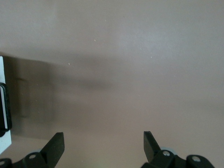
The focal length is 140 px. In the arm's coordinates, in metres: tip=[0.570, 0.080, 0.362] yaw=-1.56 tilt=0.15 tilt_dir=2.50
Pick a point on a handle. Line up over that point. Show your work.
Handle: at (7, 112)
Where the gripper would land: (117, 77)
Gap right in the picture ≈ -0.341 m
Gap up in the picture ≈ -0.081 m
Picture right, in the arm's axes = (cos(yaw), sin(yaw)) = (cos(-1.56), sin(-1.56)) = (0.011, -1.000)
Picture up, in the arm's axes = (-sin(yaw), cos(yaw)) = (1.000, 0.011)
Move = gap right * picture right + gap up * picture up = -0.341 * (0.011, -1.000) + (-0.081) * (1.000, 0.011) = (-0.085, 0.340) m
New position = tip + move = (0.570, 0.080) + (-0.085, 0.340) = (0.485, 0.420) m
Distance to move = sqrt((-0.085)^2 + 0.340^2) = 0.350 m
Lined up before the move (within 0.02 m)? 0.350 >= 0.02, so no
